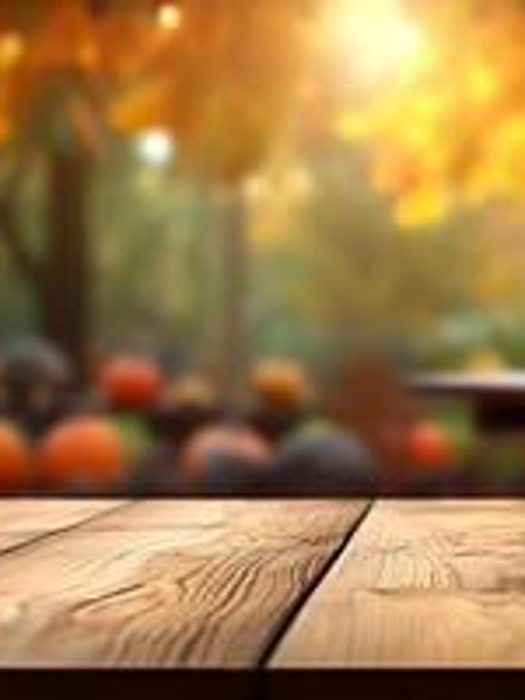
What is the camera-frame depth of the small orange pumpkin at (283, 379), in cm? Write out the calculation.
Edges: (249, 382), (310, 382)
Physical size parallel to the image plane ≈ 31.9 cm
Size in pixels = 310 - 249 = 61 px
Focal length ≈ 2140 px
Distance from the camera = focal length × physical size / size in pixels = 2140 × 31.9 / 61 = 1119.1 cm
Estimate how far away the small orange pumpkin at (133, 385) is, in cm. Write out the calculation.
Edges: (95, 382), (164, 382)
Physical size parallel to the image plane ≈ 36.6 cm
Size in pixels = 164 - 95 = 69 px
Distance from the camera = focal length × physical size / size in pixels = 2140 × 36.6 / 69 = 1135.1 cm
